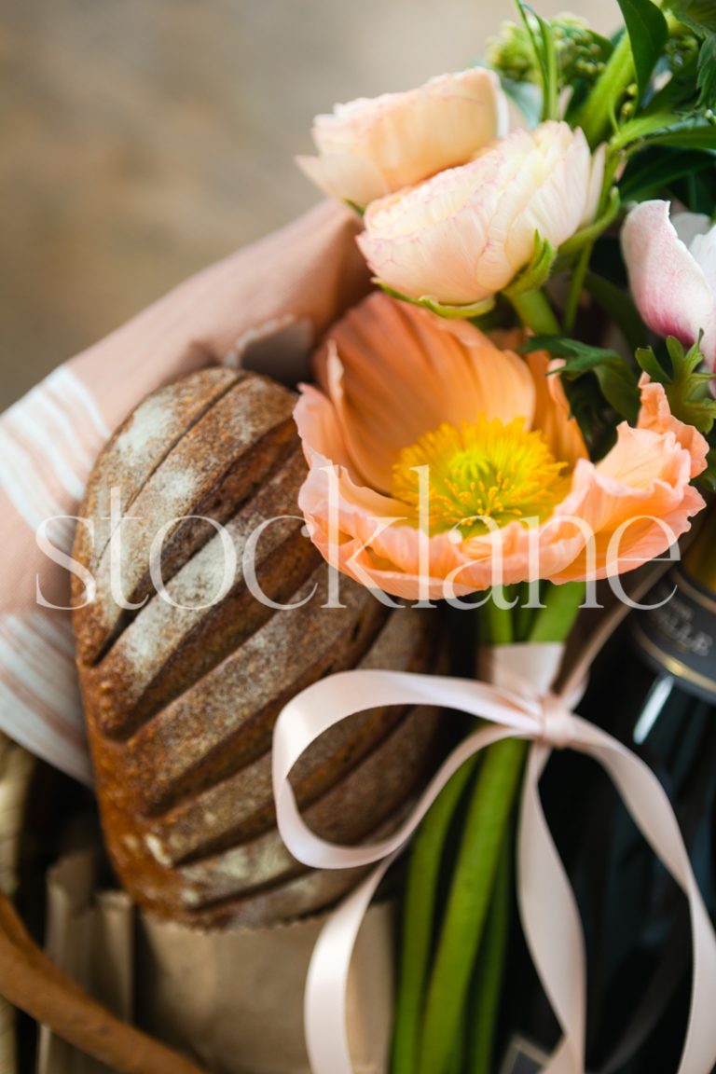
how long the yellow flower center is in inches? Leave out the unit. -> 1.9
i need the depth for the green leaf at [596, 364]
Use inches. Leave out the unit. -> 14.4
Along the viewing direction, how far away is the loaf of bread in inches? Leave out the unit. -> 15.3
